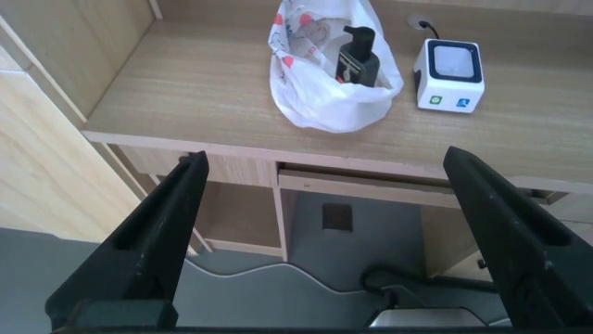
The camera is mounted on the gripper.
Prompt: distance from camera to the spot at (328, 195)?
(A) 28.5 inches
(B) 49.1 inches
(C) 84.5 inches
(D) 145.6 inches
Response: B

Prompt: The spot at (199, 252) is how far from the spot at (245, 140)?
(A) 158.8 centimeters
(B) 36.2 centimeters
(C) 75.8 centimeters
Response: C

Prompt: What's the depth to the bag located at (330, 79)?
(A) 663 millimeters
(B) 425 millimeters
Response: B

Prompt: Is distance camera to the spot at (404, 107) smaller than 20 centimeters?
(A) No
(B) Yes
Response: A

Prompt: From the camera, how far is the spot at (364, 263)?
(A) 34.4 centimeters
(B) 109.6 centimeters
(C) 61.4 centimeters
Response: B

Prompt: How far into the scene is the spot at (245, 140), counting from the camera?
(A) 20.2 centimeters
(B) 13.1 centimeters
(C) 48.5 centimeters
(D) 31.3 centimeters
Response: C

